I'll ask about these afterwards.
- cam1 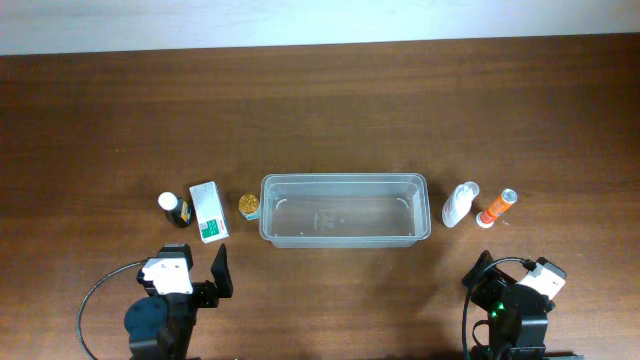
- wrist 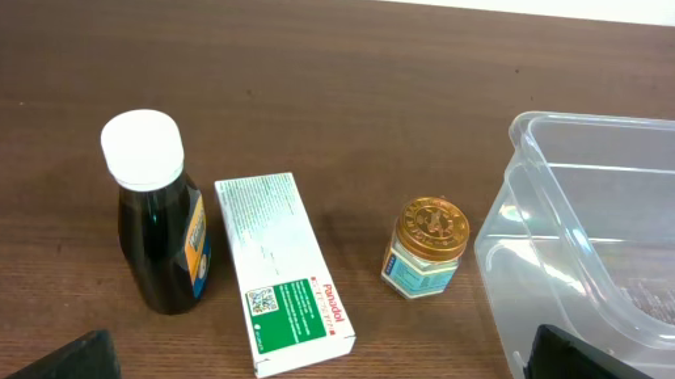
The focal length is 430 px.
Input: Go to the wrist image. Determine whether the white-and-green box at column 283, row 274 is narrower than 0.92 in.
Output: nope
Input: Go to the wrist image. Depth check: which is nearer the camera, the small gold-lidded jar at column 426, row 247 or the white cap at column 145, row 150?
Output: white cap
